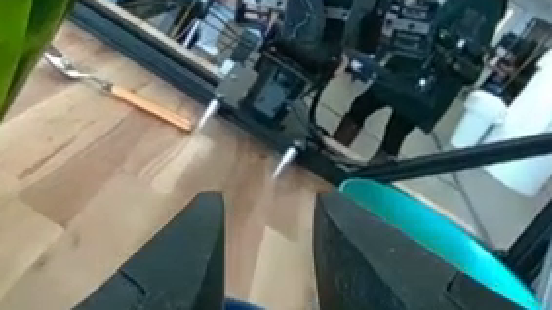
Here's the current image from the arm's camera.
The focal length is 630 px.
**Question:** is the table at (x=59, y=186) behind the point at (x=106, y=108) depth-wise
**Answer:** no

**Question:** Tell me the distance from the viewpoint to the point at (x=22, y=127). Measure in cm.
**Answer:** The camera is 48 centimetres from the point at (x=22, y=127).

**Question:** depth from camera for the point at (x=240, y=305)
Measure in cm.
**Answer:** Its depth is about 41 centimetres.

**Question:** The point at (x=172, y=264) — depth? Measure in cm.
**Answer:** 8 centimetres.

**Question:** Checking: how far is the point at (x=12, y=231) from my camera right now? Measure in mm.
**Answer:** Approximately 374 millimetres.

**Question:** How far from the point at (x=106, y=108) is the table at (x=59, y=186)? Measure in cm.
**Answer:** Approximately 17 centimetres.

